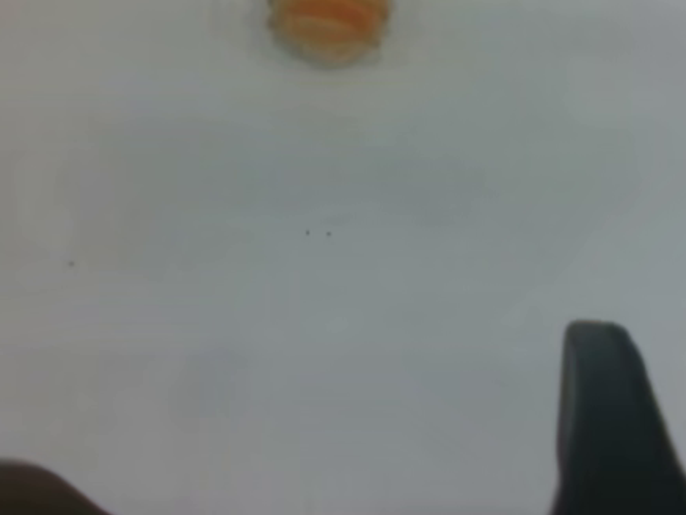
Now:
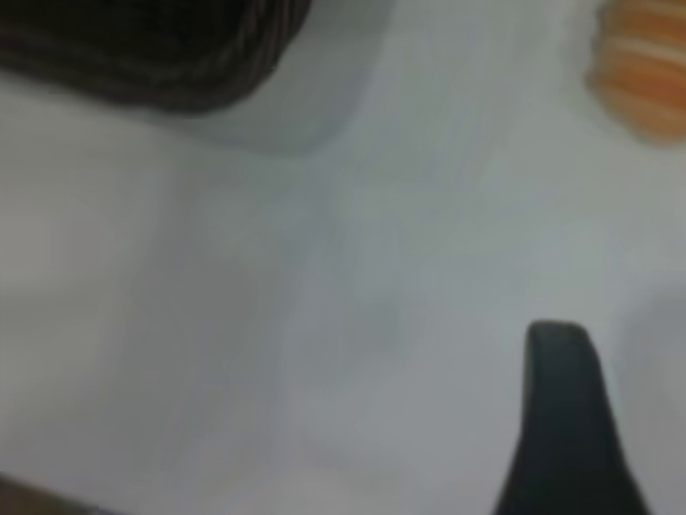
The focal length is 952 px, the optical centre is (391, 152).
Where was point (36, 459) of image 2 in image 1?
out of view
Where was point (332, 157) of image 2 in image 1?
[60, 118]
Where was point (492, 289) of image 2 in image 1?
[213, 195]
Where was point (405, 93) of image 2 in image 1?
[121, 61]
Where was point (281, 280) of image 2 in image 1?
[20, 222]
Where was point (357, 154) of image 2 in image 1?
[83, 112]
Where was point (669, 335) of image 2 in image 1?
[359, 201]
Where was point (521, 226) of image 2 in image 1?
[232, 144]
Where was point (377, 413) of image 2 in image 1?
[121, 313]
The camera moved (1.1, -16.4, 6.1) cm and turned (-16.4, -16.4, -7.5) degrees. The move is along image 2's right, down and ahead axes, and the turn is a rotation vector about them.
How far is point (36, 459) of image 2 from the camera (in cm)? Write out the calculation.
In image 1: out of view, so can't triangulate
Estimated depth: about 40.3 cm
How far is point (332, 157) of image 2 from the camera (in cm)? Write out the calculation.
In image 1: (60, 118)
Lens distortion: small
Corrected for the turn = (60, 118) rotated by (16.4, 16.4, 7.5) degrees = (361, -183)
Parallax in y = -183 - 157 = -340 px
Pixels from centre = -183 - 152 = -335 px
Depth = (focal length * move down - pixels from centre * move ahead) / parallax = (952 * (-16.4) - (-335) * 6.1) / (-340) = (-15612.8 - (-2043.5)) / (-340) = -13569.3 / (-340) = 39.9 cm
